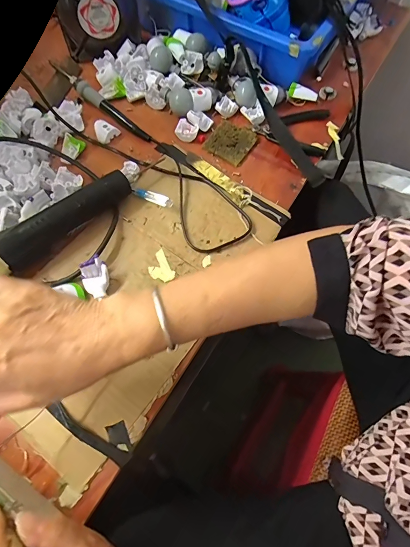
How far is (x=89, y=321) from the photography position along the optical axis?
228 mm

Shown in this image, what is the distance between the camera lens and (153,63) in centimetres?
50.2

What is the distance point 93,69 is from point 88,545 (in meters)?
0.607

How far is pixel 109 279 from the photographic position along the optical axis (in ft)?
1.196

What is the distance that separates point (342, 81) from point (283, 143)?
0.180m

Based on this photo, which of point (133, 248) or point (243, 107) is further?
point (243, 107)

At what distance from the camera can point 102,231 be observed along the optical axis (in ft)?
1.282

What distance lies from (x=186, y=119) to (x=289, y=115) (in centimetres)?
15.7

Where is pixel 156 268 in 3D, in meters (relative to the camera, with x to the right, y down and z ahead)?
(-0.057, -0.005, 0.375)

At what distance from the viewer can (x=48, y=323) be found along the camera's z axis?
8.77 inches

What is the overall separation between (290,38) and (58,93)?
34.3cm

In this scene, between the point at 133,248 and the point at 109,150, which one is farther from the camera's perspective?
the point at 109,150

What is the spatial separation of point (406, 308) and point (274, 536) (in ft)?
0.951

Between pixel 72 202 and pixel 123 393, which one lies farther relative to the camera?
pixel 72 202

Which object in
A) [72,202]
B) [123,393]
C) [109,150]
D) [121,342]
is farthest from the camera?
[109,150]

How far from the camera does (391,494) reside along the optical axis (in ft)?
0.848

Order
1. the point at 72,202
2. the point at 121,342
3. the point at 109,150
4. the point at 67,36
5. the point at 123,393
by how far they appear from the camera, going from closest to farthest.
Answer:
1. the point at 121,342
2. the point at 123,393
3. the point at 72,202
4. the point at 109,150
5. the point at 67,36

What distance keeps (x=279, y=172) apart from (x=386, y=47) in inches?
13.47

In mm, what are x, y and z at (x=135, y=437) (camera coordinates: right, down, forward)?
(-66, 155, 304)

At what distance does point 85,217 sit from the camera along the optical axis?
15.10 inches

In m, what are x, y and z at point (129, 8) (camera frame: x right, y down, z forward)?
(-0.116, -0.404, 0.490)

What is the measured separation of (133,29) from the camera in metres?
0.517

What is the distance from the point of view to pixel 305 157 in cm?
44.3
